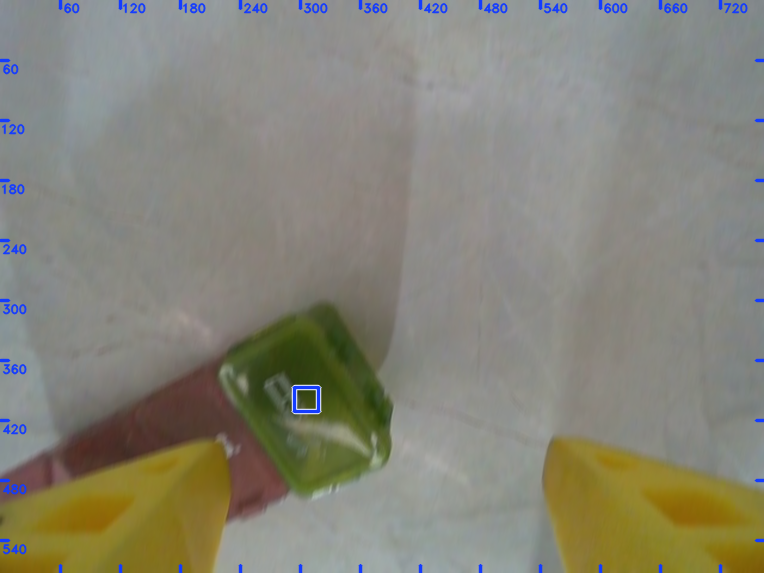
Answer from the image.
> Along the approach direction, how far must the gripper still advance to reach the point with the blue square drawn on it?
18 millimetres
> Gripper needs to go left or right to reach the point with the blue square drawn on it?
left
